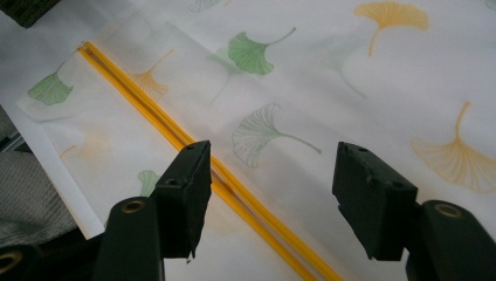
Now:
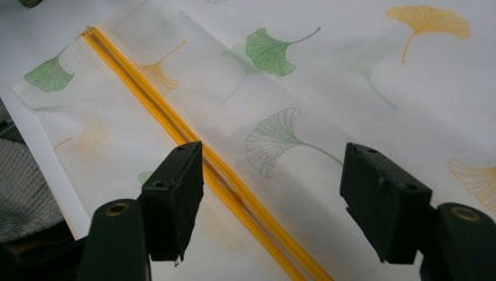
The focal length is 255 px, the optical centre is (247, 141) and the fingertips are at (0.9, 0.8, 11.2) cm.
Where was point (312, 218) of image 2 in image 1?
[294, 201]
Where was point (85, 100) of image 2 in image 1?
[85, 109]
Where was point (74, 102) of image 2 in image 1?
[75, 112]
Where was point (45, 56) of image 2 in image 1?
[45, 71]
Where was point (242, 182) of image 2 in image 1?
[231, 173]
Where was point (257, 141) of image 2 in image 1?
[242, 135]
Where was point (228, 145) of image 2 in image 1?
[217, 141]
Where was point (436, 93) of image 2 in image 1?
[401, 80]
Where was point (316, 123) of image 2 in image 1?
[294, 115]
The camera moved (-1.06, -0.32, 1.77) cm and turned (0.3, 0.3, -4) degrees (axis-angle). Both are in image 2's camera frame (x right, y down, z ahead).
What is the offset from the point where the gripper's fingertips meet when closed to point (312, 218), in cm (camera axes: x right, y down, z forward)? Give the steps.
In image 1: (294, 201)
Lens distortion: small
With the camera's turn undone = (294, 201) rotated by (-0.3, -0.3, 4) degrees = (288, 205)
Disparity in x = 288 - 312 = -24 px
Pixels from centre = 288 - 247 = 41 px
Depth = (focal length * move right - pixels from centre * move ahead) / disparity = (255 * (-1.06) - 41 * 1.77) / (-24) = (-270.3 - 72.57) / (-24) = -342.87 / (-24) = 14.3 cm
Right of the camera = (x - centre x) * depth / focal length = (312 - 247) * 14.3 / 255 = 3.6 cm
Down from the camera = (y - centre y) * depth / focal length = (218 - 141) * 14.3 / 255 = 4.3 cm
From the fingertips = (right, down, depth) - fingertips = (3.6, 4.3, 14.3) - (0.9, 0.8, 11.2) = (2.7, 3.5, 3.1) cm
Would closing now pinch that exact spot? no
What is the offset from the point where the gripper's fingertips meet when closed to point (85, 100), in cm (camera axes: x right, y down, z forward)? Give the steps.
In image 1: (85, 109)
Lens distortion: small
With the camera's turn undone = (85, 109) rotated by (-0.3, -0.3, 4) degrees = (86, 99)
Disparity in x = 86 - 85 = 1 px, too small to triangulate
Depth by eye ≈ 20.7 cm
Right of the camera = (x - centre x) * depth / focal length = (85 - 247) * 20.7 / 255 = -13.2 cm
Down from the camera = (y - centre y) * depth / focal length = (100 - 141) * 20.7 / 255 = -3.3 cm
From the fingertips = (right, down, depth) - fingertips = (-13.2, -3.3, 20.7) - (0.9, 0.8, 11.2) = (-14.1, -4.1, 9.5) cm
Would closing now pinch that exact spot? no
